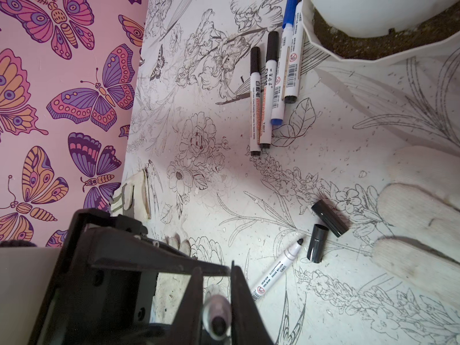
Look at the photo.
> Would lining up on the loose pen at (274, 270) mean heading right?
yes
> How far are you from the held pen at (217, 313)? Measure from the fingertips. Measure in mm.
roughly 18 mm
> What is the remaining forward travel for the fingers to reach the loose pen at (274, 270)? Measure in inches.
Close to 3.4 in.
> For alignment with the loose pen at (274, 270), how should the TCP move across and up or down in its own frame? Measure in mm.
It's 70 mm to the right and 111 mm down.
